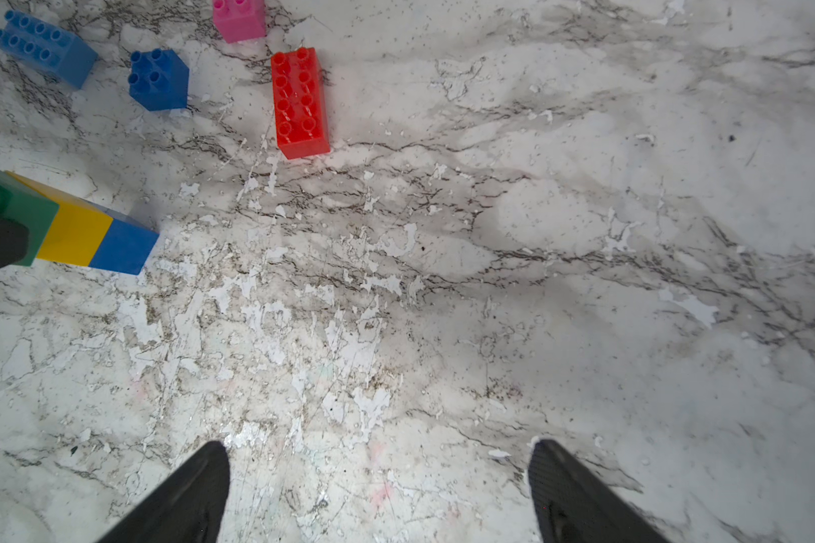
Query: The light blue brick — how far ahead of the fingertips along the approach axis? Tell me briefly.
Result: 22.9 centimeters from the fingertips.
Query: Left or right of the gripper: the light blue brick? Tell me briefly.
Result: It's left for the light blue brick.
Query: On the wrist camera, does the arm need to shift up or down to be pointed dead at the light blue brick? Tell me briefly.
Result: Needs to go up.
